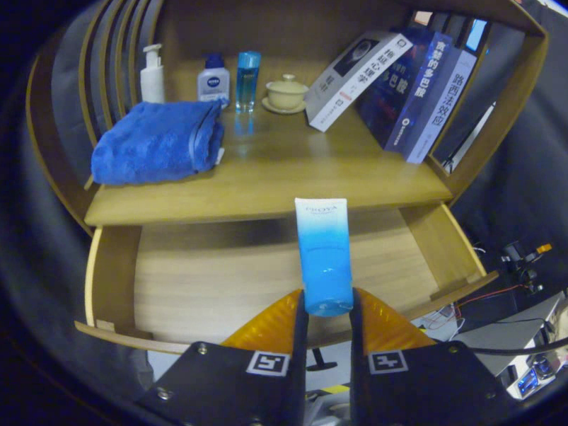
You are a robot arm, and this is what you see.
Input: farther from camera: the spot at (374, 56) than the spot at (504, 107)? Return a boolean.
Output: true
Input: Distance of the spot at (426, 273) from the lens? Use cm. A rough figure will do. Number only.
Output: 33
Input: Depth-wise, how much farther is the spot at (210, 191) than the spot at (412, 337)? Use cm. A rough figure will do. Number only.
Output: 19
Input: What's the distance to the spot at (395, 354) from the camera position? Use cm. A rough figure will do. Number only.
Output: 6
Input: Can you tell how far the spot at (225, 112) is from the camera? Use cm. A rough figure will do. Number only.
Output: 41
